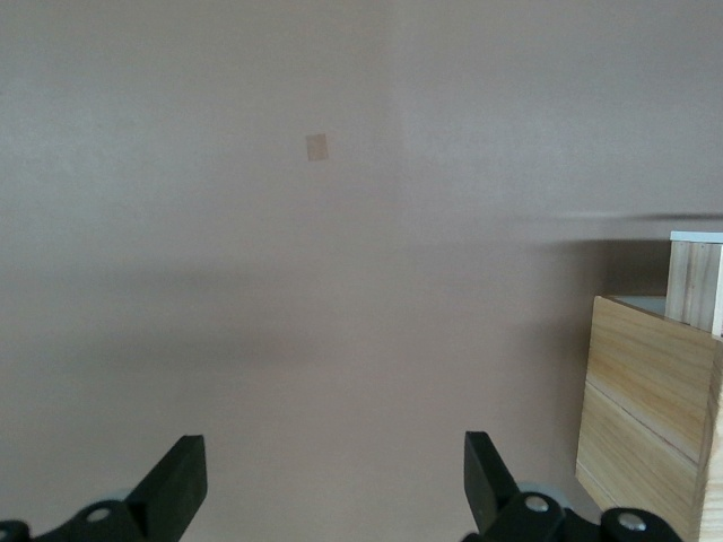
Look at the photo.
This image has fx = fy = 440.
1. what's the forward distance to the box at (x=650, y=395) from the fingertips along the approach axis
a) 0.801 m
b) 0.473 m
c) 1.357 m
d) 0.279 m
d)
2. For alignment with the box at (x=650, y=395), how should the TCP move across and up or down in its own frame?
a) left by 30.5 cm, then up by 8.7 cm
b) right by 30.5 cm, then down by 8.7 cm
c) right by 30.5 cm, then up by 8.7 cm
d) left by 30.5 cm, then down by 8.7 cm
b)
